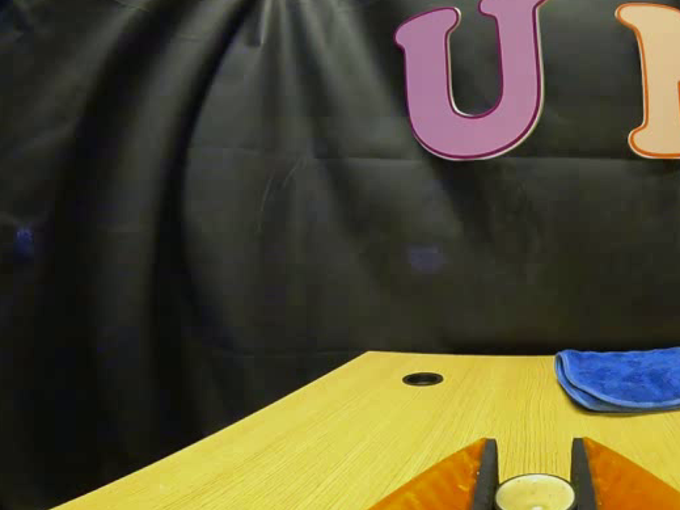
Depth of the point at [321, 119] from the viewer? Give it in meters. 0.678
Depth of the point at [246, 121] from the viewer? Give it in meters. 0.617
Depth of the point at [278, 331] from the viewer? Give it in meters. 0.647
Depth of the point at [439, 286] from the viewer? Give it in meters. 0.653
